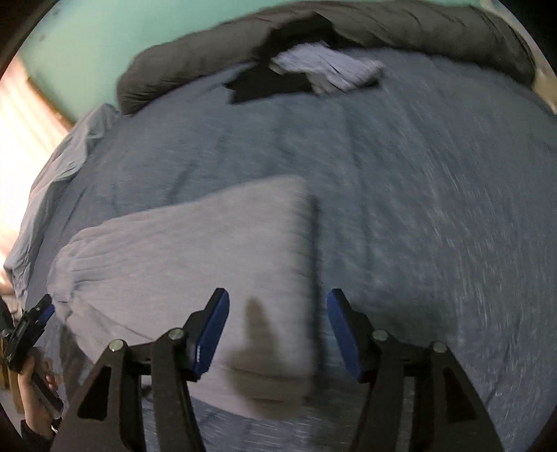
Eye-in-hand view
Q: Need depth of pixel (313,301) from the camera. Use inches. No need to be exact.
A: Roughly 7 in.
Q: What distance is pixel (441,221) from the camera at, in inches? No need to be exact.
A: Estimated at 7 in.
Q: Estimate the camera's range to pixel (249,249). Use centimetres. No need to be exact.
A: I'd say 18 cm.
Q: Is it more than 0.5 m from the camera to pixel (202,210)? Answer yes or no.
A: No
